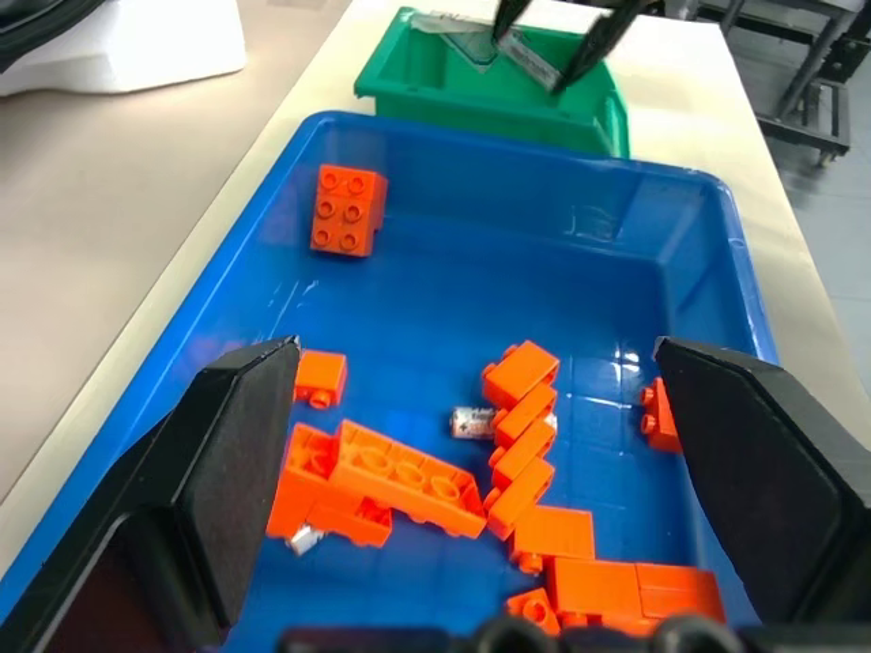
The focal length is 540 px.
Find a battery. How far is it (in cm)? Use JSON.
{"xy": [475, 421], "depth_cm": 22.7}
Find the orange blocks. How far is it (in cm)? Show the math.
Location: (395, 475)
Endpoints: (336, 451), (485, 514)
Size in the image = √((485 − 336)² + (514 − 451)²) = 162 px
Real size ≈ 6.0 cm
Distance from the camera = focal length × real size ÷ size in the image = 540 × 6.0 ÷ 162 = 20.0 cm
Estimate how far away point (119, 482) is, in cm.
6.1
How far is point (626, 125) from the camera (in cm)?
36.7
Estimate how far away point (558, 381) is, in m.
0.258
